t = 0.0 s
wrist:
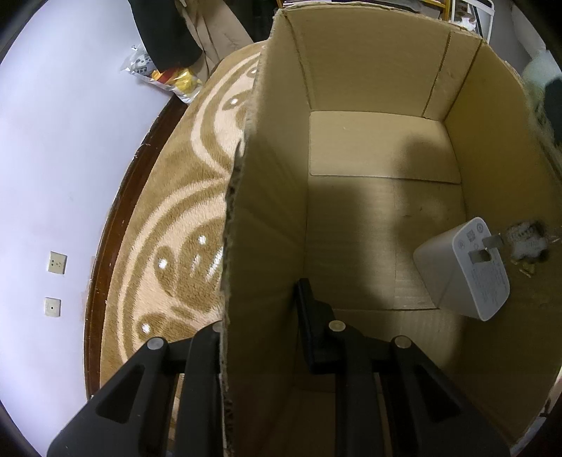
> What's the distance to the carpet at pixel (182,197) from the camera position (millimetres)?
about 217 millimetres
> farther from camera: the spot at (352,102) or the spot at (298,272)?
the spot at (352,102)
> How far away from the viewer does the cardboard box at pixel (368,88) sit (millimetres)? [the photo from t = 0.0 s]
about 141 millimetres
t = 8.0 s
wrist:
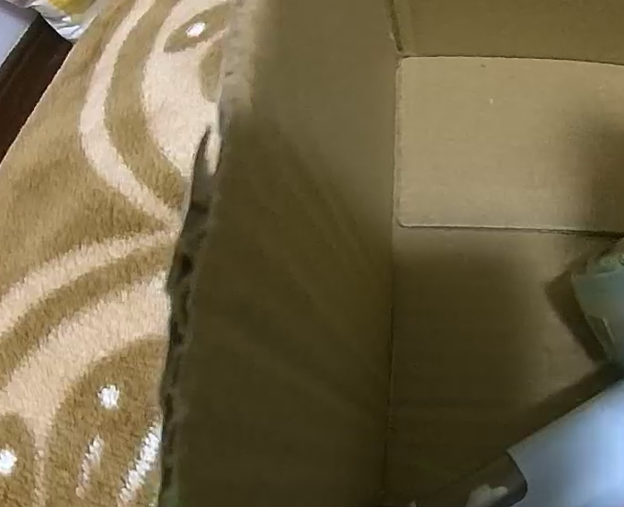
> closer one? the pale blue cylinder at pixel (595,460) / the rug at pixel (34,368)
the pale blue cylinder
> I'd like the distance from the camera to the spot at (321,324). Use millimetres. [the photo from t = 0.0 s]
about 81 millimetres
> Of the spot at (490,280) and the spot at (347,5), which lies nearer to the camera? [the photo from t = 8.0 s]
the spot at (347,5)
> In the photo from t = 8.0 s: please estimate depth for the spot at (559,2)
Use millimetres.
about 156 millimetres
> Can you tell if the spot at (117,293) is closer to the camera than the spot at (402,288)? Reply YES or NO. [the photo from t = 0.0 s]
NO
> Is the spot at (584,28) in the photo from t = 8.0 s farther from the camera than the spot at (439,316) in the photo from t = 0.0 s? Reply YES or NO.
YES
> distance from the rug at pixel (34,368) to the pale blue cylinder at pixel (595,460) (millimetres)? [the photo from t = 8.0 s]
about 194 millimetres
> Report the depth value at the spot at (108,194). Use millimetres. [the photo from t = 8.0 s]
about 228 millimetres
